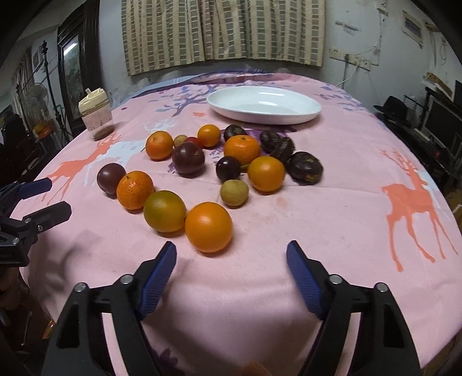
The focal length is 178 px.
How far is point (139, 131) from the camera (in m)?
0.330
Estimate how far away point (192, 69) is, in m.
1.036
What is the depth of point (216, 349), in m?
0.078
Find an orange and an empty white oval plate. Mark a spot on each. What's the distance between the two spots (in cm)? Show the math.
Orange: at (208, 227), depth: about 12.4 cm
Empty white oval plate: at (306, 114), depth: about 26.8 cm
Offset across the image: about 22.0 cm
Depth offset = 26.8 - 12.4 = 14.4 cm
Total distance = sqrt(offset across the image^2 + depth offset^2) = sqrt(22.0^2 + 14.4^2) = 26.3 cm
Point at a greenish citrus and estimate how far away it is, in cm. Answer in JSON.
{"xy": [164, 211], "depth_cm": 13.7}
